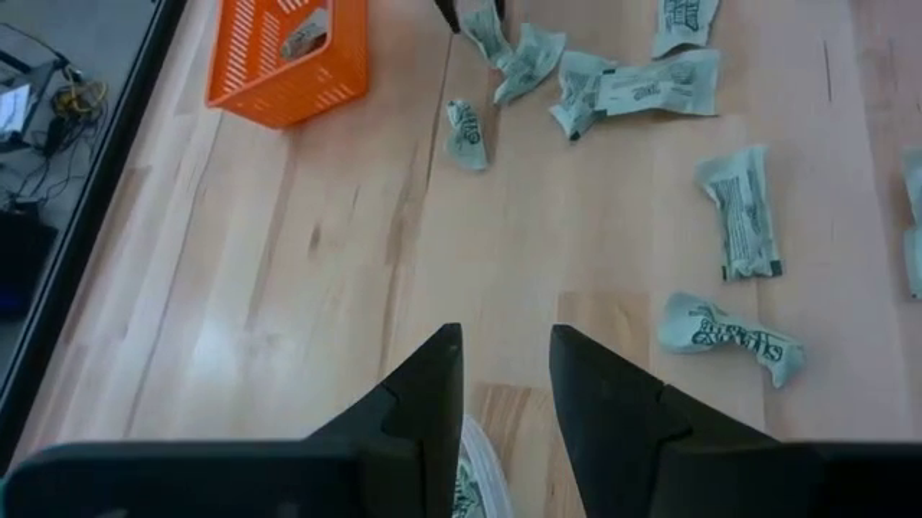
Question: How far would my fingertips travel in a straight line to get to the basket @ 277,91? Reply in plain English.
Answer: I estimate 29.3 centimetres.

Question: How far left/right must the TCP travel to sit in line with the pale green packet @ 699,325? Reply in plain English.
Answer: About 8.8 centimetres to the right, I think.

Question: Compute the distance along the gripper's forward axis from the finger tips to the pale green packet @ 699,325. Reply in plain English.
Answer: Approx. 7.8 centimetres.

